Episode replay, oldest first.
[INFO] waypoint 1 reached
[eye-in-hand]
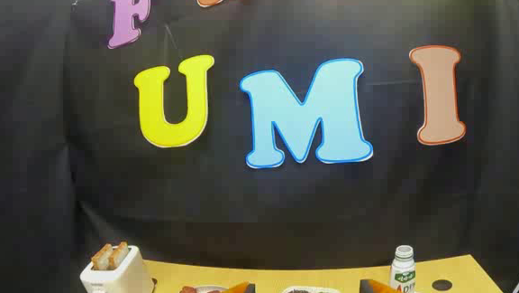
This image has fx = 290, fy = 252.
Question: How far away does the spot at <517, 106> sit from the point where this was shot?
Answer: 21.4 inches

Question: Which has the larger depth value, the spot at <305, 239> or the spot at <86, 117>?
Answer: the spot at <86, 117>

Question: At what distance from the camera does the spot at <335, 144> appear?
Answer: 27.8 inches

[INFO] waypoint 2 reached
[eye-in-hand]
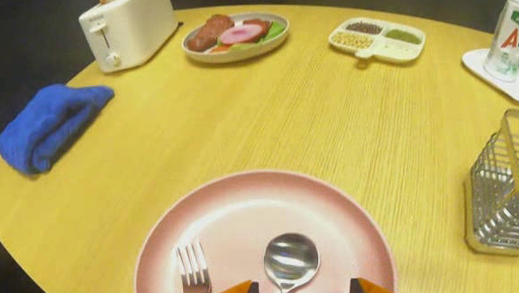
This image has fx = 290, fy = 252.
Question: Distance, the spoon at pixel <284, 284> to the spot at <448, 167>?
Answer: 7.8 inches

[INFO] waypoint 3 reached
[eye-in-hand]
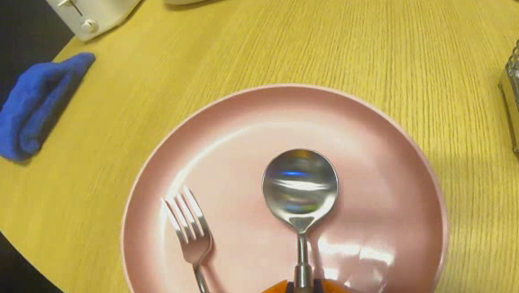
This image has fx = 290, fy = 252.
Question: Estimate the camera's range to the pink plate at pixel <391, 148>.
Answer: 6.1 inches

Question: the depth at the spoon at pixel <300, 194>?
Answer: 6.2 inches

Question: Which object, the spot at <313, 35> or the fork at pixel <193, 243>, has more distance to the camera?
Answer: the spot at <313, 35>

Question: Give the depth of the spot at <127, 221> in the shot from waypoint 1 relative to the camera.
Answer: 36.0 inches

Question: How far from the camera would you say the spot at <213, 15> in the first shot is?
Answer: 29.6 inches

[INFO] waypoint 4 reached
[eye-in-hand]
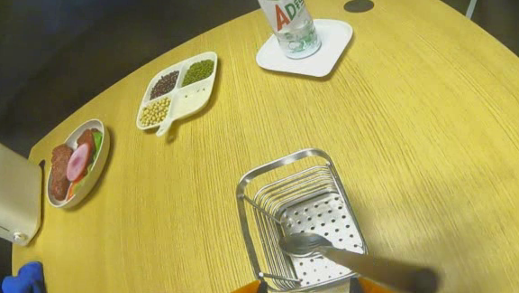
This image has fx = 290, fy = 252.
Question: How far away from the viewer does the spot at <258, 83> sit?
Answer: 17.0 inches

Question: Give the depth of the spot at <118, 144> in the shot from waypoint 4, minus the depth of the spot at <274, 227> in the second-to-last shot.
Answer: 13.1 inches

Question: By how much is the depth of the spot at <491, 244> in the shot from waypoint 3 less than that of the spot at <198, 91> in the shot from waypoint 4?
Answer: 13.1 inches

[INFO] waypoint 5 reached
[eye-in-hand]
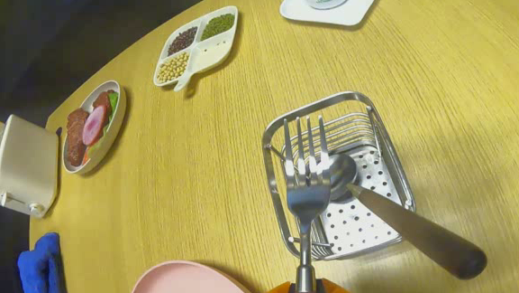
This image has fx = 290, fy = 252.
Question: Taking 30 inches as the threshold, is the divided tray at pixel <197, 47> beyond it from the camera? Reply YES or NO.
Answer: NO

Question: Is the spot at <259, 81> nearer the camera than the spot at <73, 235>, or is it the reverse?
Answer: the spot at <259, 81>

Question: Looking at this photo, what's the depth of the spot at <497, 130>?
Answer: 7.6 inches

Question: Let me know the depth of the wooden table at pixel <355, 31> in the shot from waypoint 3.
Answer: 9.9 inches

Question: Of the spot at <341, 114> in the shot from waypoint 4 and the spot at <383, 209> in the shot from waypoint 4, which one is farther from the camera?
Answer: the spot at <341, 114> in the shot from waypoint 4

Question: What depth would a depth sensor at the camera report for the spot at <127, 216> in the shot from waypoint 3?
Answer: 6.6 inches

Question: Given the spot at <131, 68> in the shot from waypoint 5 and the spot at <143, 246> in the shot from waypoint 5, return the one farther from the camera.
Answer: the spot at <131, 68> in the shot from waypoint 5

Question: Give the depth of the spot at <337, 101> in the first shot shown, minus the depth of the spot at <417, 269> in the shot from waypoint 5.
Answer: 20.2 inches

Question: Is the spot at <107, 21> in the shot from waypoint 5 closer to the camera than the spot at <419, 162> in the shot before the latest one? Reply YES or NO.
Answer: NO

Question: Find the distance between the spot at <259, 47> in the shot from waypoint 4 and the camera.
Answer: 19.5 inches

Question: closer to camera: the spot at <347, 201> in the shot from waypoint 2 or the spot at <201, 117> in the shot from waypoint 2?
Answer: the spot at <347, 201> in the shot from waypoint 2

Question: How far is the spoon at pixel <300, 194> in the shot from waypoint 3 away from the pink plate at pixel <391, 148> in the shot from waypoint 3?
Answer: 2.4 inches

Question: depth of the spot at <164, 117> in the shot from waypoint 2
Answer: 14.3 inches

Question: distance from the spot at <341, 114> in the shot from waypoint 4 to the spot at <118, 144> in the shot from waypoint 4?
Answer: 15.3 inches

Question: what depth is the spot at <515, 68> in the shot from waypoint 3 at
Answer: 6.0 inches

